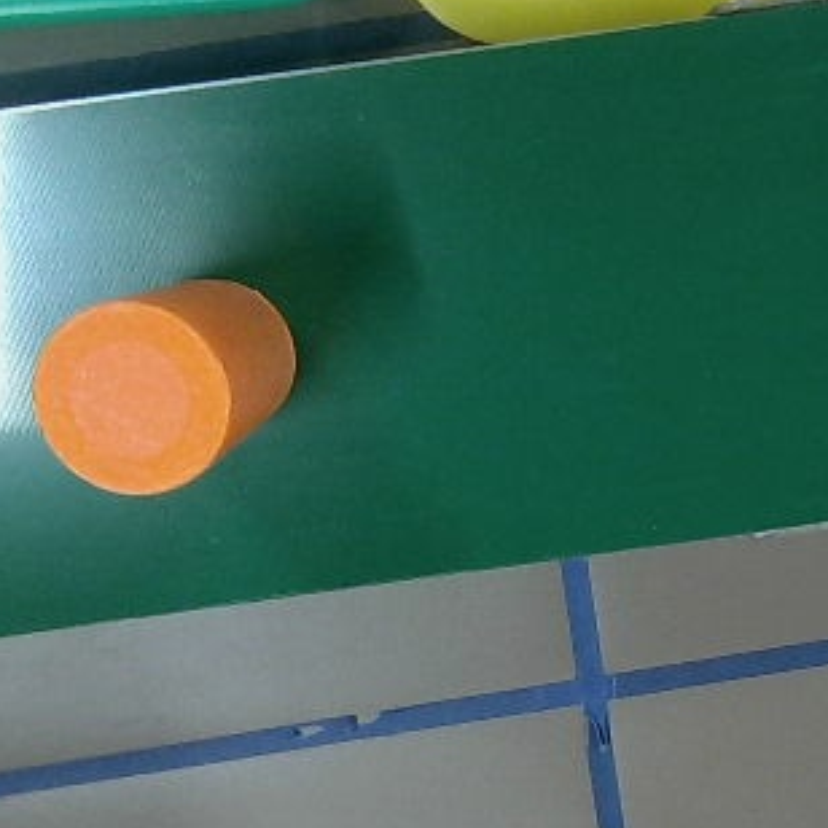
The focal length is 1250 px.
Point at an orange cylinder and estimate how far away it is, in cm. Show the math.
Pixel: (157, 383)
Edges: (143, 293), (190, 480)
Size in pixels = √((190 − 143)² + (480 − 293)²) = 193 px
Real size ≈ 4.4 cm
Distance from the camera = focal length × real size ÷ size in pixels = 1250 × 4.4 ÷ 193 = 28.5 cm
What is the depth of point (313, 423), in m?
0.36
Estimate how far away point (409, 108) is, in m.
0.35
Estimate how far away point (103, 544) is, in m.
0.37
